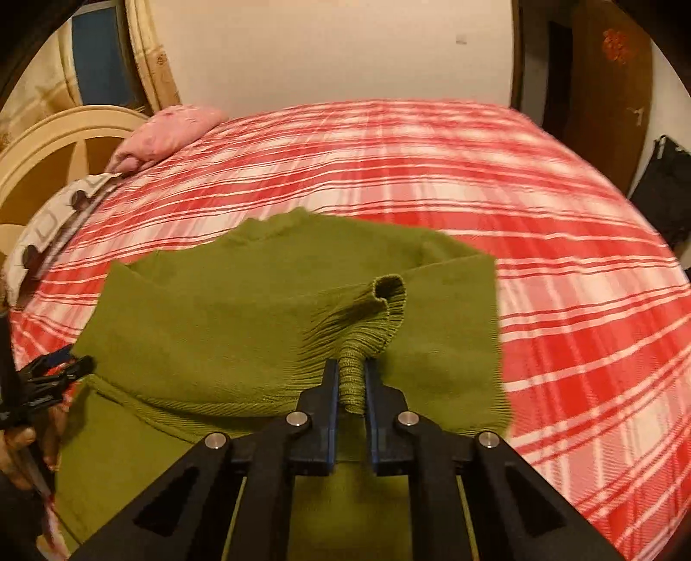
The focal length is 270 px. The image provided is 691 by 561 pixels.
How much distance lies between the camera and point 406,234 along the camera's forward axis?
0.232 m

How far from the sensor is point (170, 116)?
81.3 centimetres

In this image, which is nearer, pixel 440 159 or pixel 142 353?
pixel 142 353

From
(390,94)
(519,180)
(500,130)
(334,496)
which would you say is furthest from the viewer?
(390,94)

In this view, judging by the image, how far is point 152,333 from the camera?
0.626 ft

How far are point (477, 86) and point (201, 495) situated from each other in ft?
7.517

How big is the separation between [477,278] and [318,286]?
0.422 feet

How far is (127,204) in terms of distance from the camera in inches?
18.90

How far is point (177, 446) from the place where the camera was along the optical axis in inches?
5.51

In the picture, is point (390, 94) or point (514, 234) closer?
point (514, 234)

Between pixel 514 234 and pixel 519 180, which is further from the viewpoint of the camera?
pixel 519 180

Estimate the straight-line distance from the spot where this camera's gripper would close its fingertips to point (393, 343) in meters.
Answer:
0.049

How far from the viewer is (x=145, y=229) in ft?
1.174

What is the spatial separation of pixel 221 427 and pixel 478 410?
0.524 feet

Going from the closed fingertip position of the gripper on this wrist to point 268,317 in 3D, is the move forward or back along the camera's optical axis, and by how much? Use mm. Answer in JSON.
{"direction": "forward", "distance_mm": 57}

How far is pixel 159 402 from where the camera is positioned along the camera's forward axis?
154 mm

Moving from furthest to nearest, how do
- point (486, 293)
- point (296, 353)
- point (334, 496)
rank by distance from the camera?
point (486, 293) > point (296, 353) > point (334, 496)

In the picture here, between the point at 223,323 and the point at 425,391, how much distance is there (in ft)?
0.505

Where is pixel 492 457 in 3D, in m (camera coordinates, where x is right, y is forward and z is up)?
(0.041, 0.056, -0.045)

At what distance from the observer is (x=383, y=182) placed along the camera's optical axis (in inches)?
12.95

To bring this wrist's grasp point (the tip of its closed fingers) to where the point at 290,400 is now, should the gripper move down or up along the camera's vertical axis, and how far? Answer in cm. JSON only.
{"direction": "down", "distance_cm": 2.2}

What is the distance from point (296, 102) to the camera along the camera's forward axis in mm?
1468

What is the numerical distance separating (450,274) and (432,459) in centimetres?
16.5

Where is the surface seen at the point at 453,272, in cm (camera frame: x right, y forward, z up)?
(8.5, 20.0, 1.9)

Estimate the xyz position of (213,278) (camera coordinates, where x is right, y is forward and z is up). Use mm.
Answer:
(-136, 245, 18)

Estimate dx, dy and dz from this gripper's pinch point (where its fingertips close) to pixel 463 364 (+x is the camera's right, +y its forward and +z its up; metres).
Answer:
(0.070, 0.019, -0.005)

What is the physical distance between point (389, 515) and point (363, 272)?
0.178m
